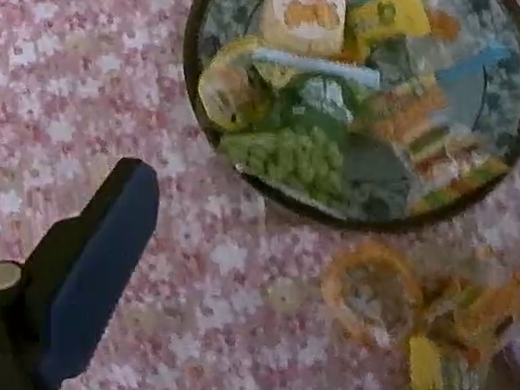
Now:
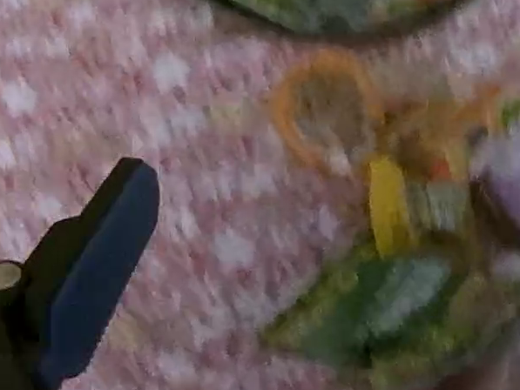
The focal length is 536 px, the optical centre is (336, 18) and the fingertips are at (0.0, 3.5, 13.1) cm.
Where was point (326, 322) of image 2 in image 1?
out of view
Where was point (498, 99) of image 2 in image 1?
out of view
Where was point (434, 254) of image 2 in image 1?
out of view
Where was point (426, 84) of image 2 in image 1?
[457, 261]
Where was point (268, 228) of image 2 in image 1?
out of view
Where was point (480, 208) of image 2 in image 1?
[501, 369]
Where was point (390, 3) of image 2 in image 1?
[428, 194]
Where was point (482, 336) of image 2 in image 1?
out of view
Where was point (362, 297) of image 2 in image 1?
out of view
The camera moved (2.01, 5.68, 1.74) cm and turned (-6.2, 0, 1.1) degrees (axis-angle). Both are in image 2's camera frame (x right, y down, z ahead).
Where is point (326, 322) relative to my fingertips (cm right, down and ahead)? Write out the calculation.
Match in image 1: out of view, so can't triangulate
Depth ≈ 14.0 cm
Right of the camera ≈ -0.3 cm
Down from the camera ≈ 9.0 cm
Offset = (right, down, depth) - fingertips = (-0.3, 9.0, 14.0) - (0.0, 3.5, 13.1) = (-0.3, 5.5, 0.9) cm
Between the fingers? no
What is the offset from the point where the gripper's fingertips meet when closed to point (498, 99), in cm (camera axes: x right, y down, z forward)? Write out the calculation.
Match in image 1: out of view, so can't triangulate
Depth ≈ 16.9 cm
Right of the camera ≈ 5.3 cm
Down from the camera ≈ 2.7 cm
Offset = (right, down, depth) - fingertips = (5.3, 2.7, 16.9) - (0.0, 3.5, 13.1) = (5.3, -0.8, 3.8) cm
Between the fingers? no
